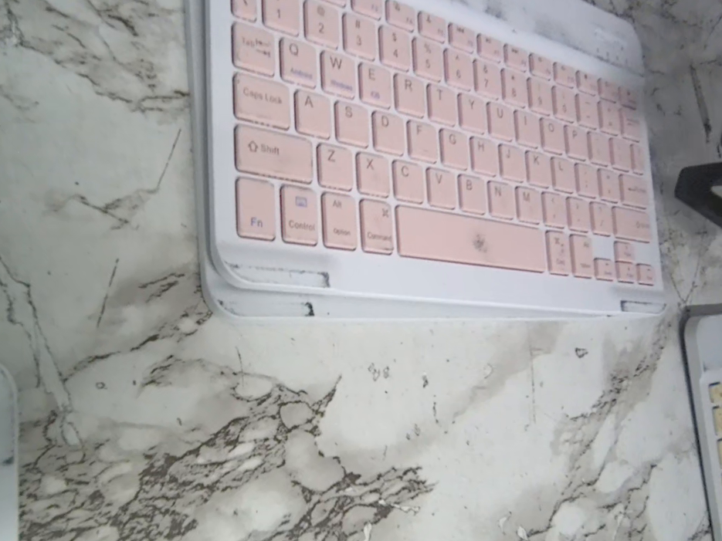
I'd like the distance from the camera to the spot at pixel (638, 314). 29.7 cm
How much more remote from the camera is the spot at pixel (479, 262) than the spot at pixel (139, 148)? 7.9 cm
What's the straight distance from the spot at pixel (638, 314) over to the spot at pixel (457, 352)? 12.2 cm
